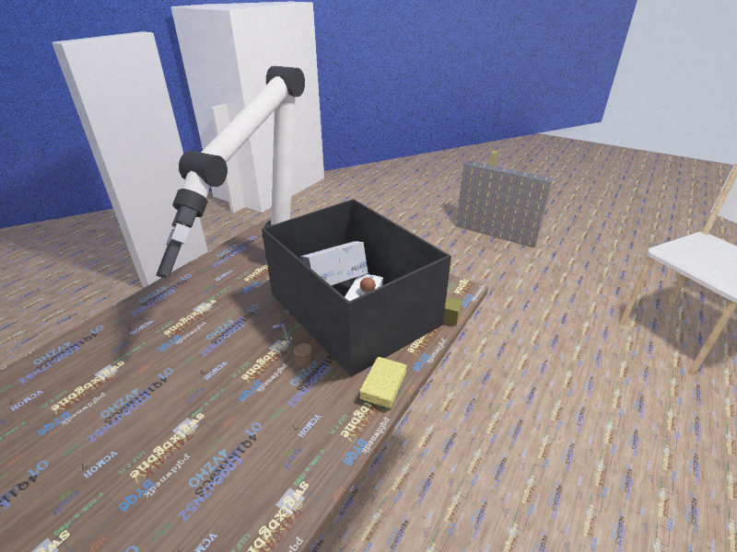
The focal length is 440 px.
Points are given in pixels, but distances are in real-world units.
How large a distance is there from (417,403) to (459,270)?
3.540 ft

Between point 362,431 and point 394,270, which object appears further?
point 394,270

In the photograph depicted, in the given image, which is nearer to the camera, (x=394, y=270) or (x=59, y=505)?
(x=59, y=505)

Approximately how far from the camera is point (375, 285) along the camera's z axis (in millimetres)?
1169

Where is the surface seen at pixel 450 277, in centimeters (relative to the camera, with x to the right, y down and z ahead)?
(25.4, 0.4, 135.8)

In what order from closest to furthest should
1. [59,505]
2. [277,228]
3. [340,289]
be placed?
[59,505]
[277,228]
[340,289]

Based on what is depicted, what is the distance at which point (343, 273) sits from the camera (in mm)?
1190

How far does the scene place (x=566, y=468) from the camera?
5.469ft

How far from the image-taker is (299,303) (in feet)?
3.705

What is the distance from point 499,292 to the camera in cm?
257.2

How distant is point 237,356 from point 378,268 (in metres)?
0.482

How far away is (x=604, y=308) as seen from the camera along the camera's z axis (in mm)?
2444

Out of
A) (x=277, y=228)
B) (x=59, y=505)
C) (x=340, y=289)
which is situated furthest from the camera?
(x=340, y=289)

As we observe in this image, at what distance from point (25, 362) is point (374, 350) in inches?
33.52

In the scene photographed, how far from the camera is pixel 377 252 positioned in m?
1.300

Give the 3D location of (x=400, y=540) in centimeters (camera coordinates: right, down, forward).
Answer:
(10.5, 87.8, 146.1)

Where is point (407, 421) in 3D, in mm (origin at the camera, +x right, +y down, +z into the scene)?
(164, 610, 1841)

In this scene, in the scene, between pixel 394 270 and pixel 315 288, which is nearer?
pixel 315 288

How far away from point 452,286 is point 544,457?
886mm

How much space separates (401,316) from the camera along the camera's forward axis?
1.040 meters

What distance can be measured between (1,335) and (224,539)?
227.5 cm

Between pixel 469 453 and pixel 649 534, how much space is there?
2.051 feet

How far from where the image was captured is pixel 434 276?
1.047m
